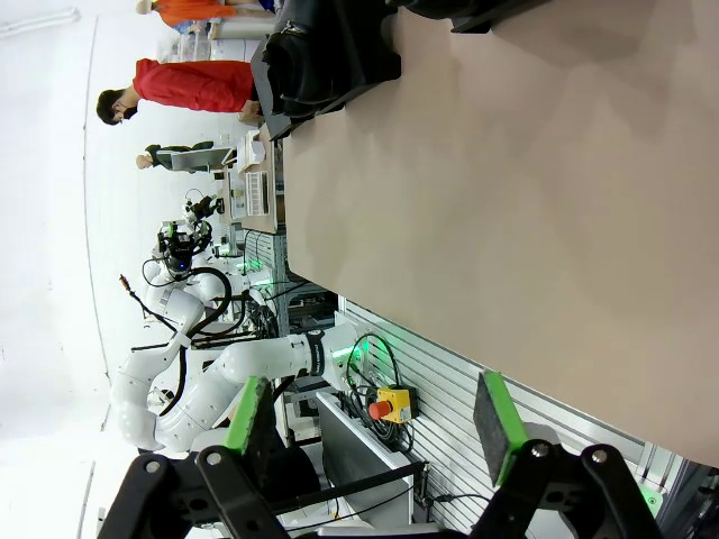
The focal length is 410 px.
[request] The spot at pixel (18, 319) — depth?
[reply] approximately 402.8 centimetres
[request] Which one is more distant from the lens: the spot at pixel (527, 55) or the spot at pixel (108, 221)?
[reply] the spot at pixel (108, 221)
[request] 140 centimetres: is the spot at pixel (533, 400) farther than that from the camera? Answer yes or no.
[reply] no
[request] Estimate depth: the spot at pixel (64, 421).
[reply] approximately 419.1 centimetres
[request] Which has the larger depth value, the spot at pixel (221, 384) or the spot at pixel (391, 16)?
[reply] the spot at pixel (221, 384)
[request] Estimate the true distance between the spot at pixel (527, 55) and the spot at pixel (221, 384).
[reply] approximately 93.7 centimetres
